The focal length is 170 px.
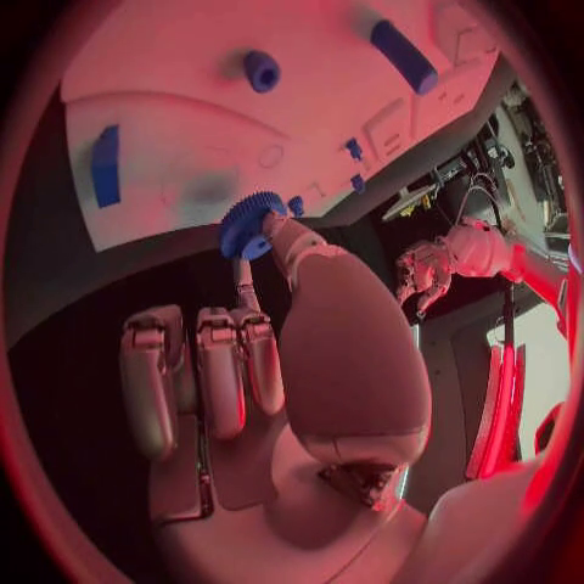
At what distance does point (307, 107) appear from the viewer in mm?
93

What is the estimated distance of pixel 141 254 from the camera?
0.143 m

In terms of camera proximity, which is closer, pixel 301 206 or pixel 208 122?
pixel 208 122

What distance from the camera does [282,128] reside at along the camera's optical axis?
10.4cm

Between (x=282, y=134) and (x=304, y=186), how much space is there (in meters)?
0.105

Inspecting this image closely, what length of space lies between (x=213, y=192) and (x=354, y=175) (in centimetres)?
23.3

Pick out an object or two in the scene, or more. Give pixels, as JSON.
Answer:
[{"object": "blue toothed gear", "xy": [250, 224]}]

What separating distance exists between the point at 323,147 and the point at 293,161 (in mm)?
35

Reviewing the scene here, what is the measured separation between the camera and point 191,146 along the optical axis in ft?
0.261

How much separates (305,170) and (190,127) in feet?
0.458

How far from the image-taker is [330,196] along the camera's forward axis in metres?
0.285

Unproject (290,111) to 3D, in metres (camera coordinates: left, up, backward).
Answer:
(-0.002, 0.104, -0.091)

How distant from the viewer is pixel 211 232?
8.21 inches

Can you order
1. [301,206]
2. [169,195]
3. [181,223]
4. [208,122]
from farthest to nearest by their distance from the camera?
[301,206], [181,223], [169,195], [208,122]

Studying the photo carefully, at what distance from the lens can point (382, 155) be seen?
0.625ft

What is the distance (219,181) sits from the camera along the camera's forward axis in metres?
0.124

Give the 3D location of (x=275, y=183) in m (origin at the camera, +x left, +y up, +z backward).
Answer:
(0.014, 0.098, -0.170)

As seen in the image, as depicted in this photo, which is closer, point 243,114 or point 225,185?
point 243,114
